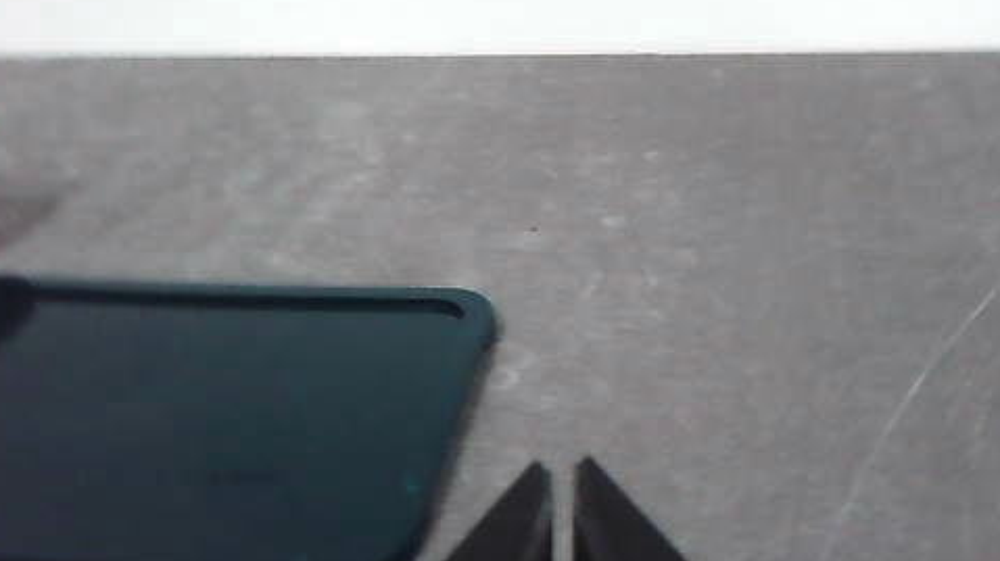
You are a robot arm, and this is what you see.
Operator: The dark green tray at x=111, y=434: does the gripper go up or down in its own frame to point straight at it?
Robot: Down.
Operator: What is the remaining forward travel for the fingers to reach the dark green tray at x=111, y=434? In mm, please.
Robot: 194 millimeters.
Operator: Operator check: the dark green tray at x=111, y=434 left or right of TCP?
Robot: Left.
